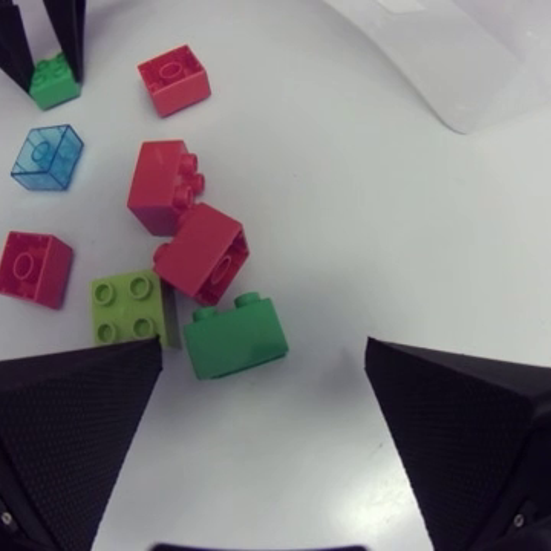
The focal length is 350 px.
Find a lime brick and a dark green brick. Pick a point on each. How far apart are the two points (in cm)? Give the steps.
Lime brick: at (130, 308), depth ~ 12.8 cm
Dark green brick: at (238, 337), depth ~ 11.4 cm
Gap across the image ~ 4.4 cm
Depth gap = 12.8 - 11.4 = 1.4 cm
Distance = sqrt(gap across the image**2 + depth gap**2) = sqrt(4.4**2 + 1.4**2) = 4.6 cm
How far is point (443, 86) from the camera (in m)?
0.18
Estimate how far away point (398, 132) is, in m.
0.17
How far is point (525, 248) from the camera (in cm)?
14.8
